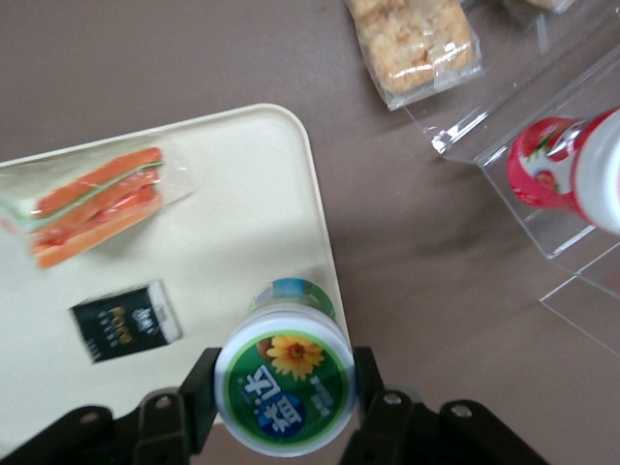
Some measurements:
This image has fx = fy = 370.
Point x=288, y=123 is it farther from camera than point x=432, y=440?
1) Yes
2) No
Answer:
1
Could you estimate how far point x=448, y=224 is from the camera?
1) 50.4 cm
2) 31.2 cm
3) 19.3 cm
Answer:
2
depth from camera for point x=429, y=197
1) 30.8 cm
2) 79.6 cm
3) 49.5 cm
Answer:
1
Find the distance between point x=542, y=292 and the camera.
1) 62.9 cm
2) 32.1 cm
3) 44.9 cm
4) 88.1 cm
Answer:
2
